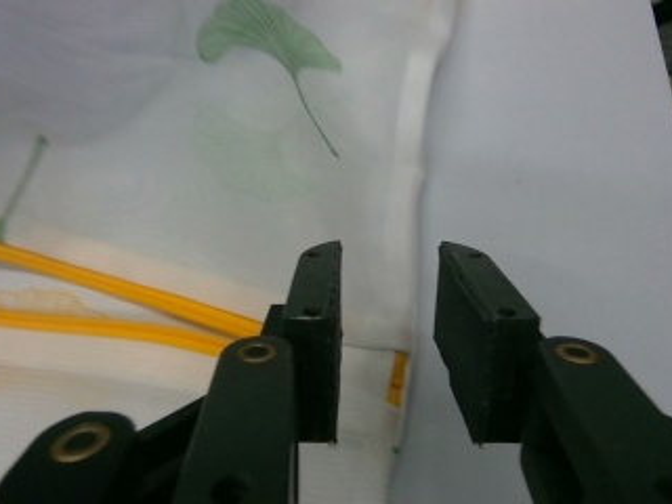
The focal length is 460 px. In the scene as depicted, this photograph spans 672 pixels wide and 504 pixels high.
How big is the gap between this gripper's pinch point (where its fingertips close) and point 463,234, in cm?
4.2

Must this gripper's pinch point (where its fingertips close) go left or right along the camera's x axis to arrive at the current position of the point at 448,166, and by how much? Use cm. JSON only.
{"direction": "right", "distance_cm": 2.6}

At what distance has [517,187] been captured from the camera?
0.150m

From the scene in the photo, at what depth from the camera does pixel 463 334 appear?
83 millimetres

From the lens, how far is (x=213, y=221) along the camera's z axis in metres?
0.149

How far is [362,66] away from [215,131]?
64mm

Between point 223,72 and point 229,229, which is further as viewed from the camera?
point 223,72

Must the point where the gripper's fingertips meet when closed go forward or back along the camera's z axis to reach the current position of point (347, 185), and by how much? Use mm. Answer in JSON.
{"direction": "forward", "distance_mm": 44}

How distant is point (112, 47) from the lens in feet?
0.636

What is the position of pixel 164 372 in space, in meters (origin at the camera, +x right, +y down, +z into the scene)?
(-0.046, 0.032, 0.124)

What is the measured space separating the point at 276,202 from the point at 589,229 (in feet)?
0.332

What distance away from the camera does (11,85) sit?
183 mm

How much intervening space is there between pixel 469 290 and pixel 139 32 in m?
0.190

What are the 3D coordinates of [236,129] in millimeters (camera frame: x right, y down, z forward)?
(-36, -45, 167)

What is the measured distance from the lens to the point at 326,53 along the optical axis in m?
0.186

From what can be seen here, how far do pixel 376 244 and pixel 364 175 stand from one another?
2.6 cm

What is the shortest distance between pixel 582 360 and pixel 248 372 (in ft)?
0.161

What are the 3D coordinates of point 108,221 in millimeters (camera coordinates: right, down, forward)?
(-74, -10, 150)

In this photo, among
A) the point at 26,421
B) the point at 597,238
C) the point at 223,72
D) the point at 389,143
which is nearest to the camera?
the point at 26,421

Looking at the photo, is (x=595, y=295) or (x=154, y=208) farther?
(x=154, y=208)

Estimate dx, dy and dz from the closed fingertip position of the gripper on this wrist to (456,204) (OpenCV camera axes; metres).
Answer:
(0.027, -0.022, 0.036)

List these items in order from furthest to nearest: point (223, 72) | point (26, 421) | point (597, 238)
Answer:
point (223, 72), point (597, 238), point (26, 421)

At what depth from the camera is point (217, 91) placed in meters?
0.178

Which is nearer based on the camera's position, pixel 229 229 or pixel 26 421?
pixel 26 421

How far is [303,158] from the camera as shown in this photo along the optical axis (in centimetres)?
16.1

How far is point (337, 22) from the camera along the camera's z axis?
198mm

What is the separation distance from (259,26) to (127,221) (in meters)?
0.106
